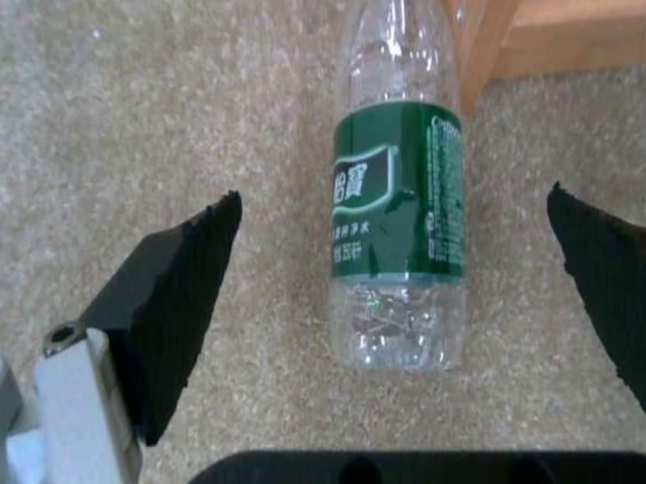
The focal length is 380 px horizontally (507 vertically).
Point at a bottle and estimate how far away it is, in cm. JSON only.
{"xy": [397, 292], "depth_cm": 15.9}
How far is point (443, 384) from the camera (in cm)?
21.1
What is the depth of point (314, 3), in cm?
24.0
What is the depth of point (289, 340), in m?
0.217
